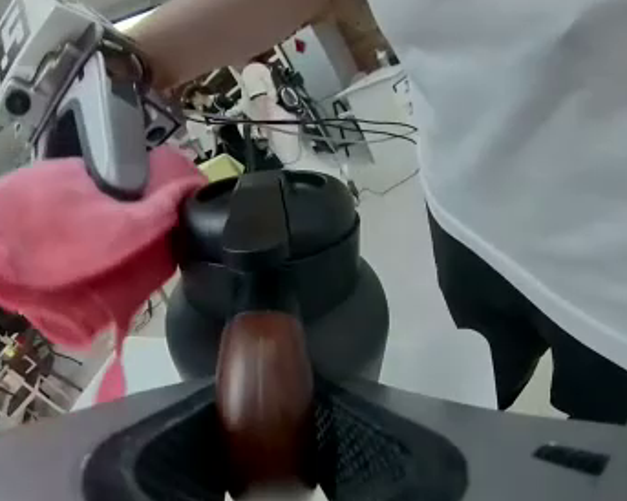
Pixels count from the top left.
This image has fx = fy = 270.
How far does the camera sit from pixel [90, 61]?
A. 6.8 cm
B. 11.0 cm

B

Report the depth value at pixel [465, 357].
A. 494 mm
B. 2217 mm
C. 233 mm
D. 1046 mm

C

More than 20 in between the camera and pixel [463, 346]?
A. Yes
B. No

B

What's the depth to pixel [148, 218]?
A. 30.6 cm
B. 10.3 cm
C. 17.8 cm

B

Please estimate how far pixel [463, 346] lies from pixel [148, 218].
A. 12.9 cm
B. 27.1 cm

B

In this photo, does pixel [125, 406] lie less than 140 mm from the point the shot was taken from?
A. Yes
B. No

A

